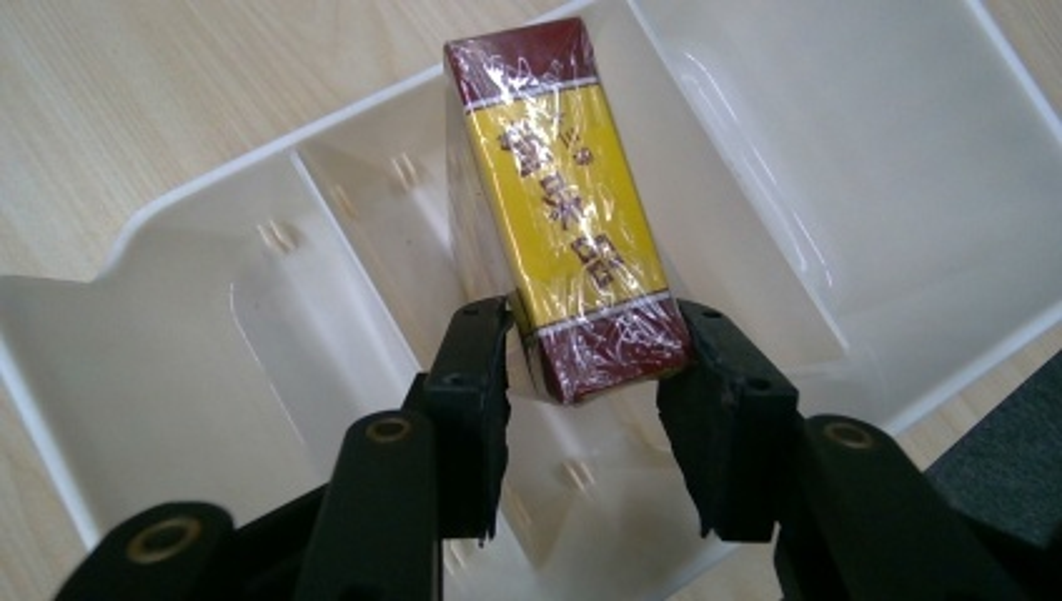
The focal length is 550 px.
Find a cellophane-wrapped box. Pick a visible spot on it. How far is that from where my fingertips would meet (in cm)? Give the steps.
Where the fingertips would meet: at (573, 332), depth ≈ 11.2 cm
Cellophane-wrapped box: at (569, 214), depth ≈ 8.1 cm
Forward = object depth - fingertip depth = 8.1 - 11.2 = -3.1 cm
Right of the fingertips ≈ -0.3 cm
Down from the fingertips ≈ -1.9 cm
Straight-line distance = √(forward² + right² + down²) = √((-3.1)² + (-0.3)² + (-1.9)²) = 3.6 cm
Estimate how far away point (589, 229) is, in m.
0.081
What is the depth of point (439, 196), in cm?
20.2
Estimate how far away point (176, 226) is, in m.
0.154
